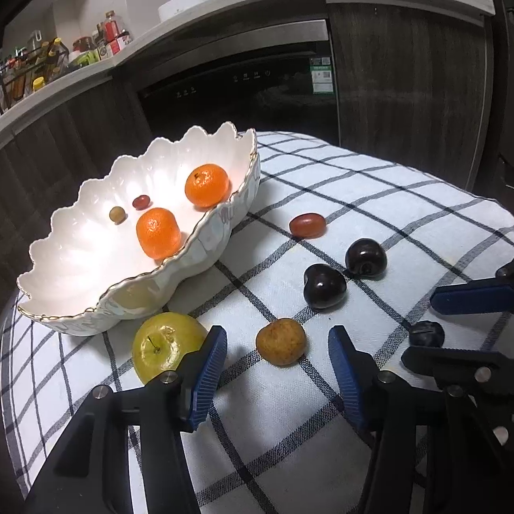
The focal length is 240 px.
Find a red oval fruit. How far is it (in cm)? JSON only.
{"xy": [307, 225], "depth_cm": 18.6}
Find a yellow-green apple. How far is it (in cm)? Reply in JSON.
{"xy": [162, 344], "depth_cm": 10.5}
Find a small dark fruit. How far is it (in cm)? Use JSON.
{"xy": [426, 333], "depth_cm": 11.1}
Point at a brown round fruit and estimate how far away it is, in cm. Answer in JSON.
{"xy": [281, 342], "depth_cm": 11.8}
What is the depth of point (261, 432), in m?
0.105
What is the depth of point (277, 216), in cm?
21.7
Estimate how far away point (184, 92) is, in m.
0.490
